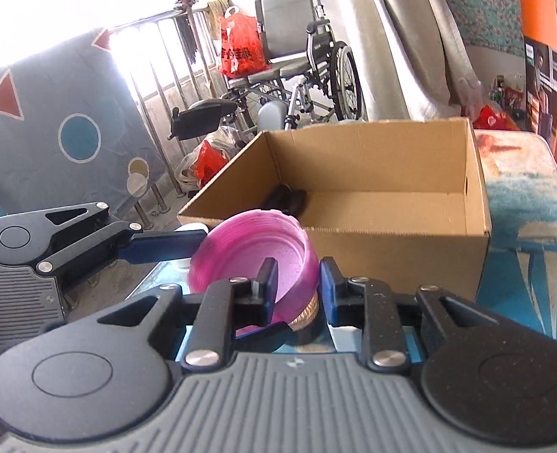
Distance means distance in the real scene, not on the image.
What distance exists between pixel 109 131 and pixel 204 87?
2.804 feet

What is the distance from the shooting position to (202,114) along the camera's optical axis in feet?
4.02

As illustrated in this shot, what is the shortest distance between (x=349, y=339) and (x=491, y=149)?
1.516 ft

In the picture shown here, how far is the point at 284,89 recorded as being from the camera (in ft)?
5.65

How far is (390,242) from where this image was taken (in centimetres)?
23.9

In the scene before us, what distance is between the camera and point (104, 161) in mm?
1336

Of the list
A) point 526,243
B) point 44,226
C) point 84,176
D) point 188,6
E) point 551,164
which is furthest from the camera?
point 188,6

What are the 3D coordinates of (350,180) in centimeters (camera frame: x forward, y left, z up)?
(47.6, -11.1, 7.0)

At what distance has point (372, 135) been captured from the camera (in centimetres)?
41.6

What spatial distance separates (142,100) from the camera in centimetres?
152.4

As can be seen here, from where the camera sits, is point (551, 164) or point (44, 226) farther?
point (551, 164)

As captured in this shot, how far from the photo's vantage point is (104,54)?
122.7 centimetres

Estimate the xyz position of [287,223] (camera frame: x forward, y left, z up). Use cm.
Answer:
(14.5, -0.4, 0.1)

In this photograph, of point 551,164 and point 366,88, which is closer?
point 551,164

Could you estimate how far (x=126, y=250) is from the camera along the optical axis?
153 millimetres

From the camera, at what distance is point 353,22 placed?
1.13m

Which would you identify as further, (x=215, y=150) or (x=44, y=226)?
(x=215, y=150)

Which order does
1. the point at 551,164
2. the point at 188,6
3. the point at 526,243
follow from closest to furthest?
the point at 526,243, the point at 551,164, the point at 188,6

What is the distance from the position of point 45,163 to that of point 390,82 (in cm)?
157.0

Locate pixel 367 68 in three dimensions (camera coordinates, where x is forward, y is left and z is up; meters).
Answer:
(1.240, -0.390, 0.692)

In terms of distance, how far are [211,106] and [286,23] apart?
2.942 feet

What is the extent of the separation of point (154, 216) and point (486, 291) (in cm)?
169.6

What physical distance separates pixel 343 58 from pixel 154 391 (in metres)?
1.76
